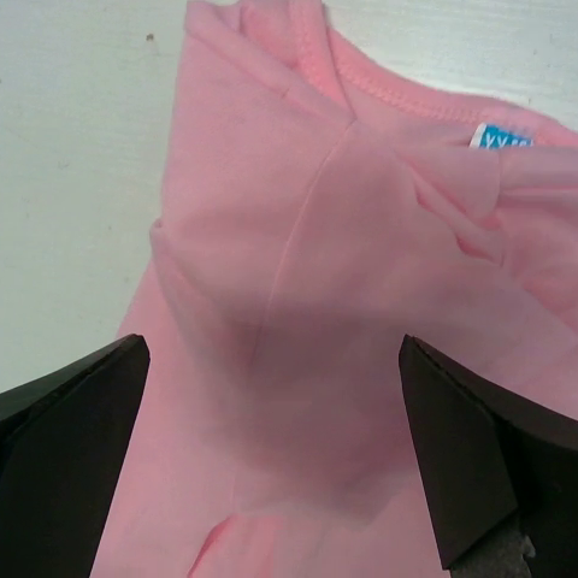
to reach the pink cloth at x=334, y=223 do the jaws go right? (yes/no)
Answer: yes
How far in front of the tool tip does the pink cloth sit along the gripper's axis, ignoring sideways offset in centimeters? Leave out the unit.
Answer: 6.9
